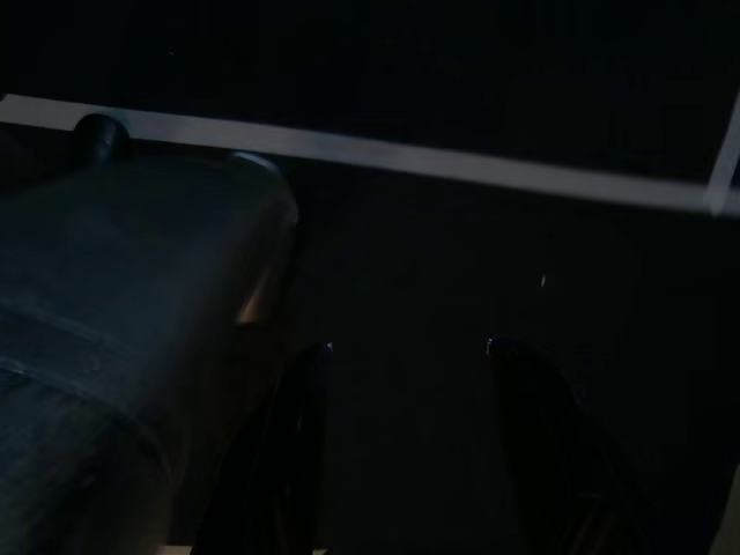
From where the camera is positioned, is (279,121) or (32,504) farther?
(279,121)

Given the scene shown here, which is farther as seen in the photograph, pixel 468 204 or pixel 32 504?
pixel 468 204

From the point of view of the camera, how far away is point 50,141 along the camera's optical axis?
0.544 m

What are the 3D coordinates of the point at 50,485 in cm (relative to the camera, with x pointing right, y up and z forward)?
(-7.0, -4.7, 10.1)

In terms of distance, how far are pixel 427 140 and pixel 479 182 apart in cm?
8.5

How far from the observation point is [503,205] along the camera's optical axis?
1.970 ft

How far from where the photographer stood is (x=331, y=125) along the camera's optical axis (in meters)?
0.560

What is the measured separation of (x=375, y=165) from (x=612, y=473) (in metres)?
0.533

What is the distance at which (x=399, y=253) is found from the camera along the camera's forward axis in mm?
601

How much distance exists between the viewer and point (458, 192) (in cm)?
59.3

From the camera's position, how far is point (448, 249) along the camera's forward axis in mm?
606

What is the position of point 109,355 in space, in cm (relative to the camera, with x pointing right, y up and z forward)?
(-5.2, -1.7, 9.1)

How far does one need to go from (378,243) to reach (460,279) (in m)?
0.119

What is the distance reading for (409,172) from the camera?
58.2 centimetres

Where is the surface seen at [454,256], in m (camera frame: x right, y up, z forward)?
(0.110, 0.019, 0.608)

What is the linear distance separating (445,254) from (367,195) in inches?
5.03

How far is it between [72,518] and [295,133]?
0.503m

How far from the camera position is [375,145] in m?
0.571

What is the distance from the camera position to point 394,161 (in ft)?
1.895

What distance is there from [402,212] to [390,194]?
27mm
